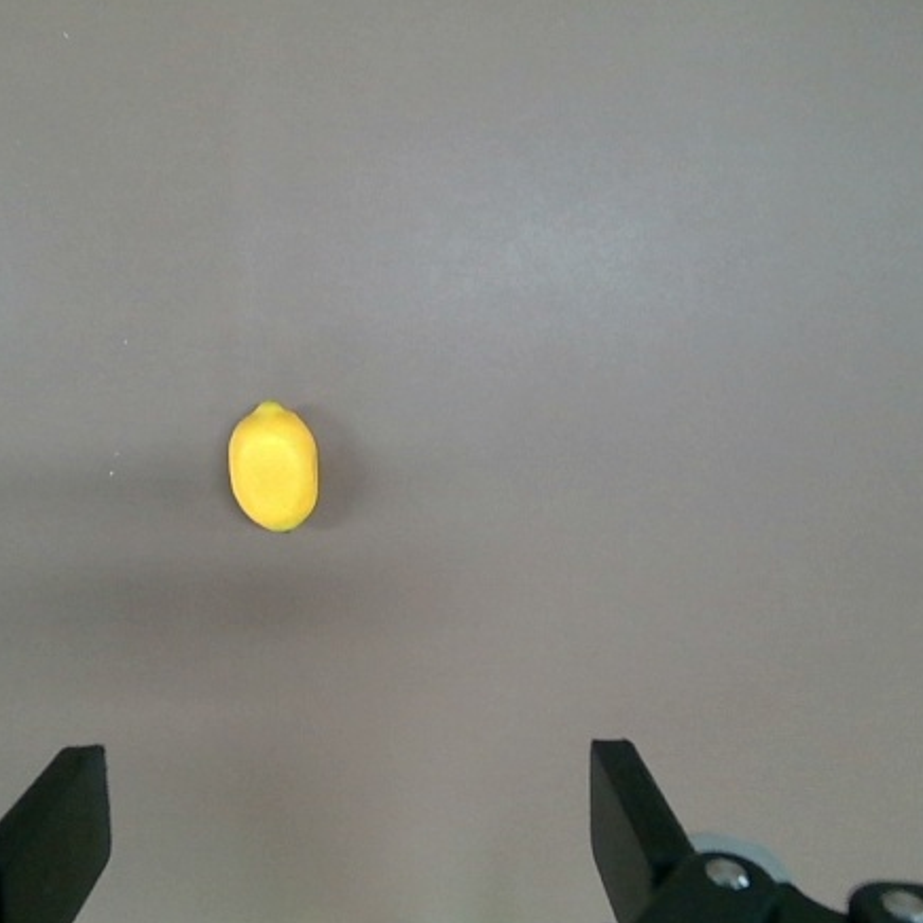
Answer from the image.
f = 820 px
If I want the fingers aimed exactly at the lemon at (274, 449), how do I shift them without going forward?
Left 0.071 meters, then up 0.021 meters.
Tell me how far into the scene the lemon at (274, 449) sits, measured from the camera.
Around 0.544 meters.
